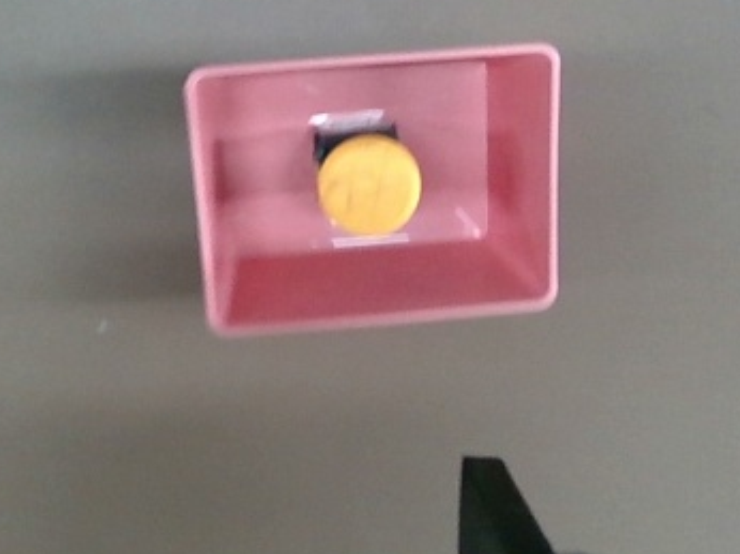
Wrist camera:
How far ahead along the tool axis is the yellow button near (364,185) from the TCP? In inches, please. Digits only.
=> 6.1
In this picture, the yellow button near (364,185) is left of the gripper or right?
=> right
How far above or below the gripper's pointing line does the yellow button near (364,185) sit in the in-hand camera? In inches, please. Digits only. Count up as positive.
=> 1.5
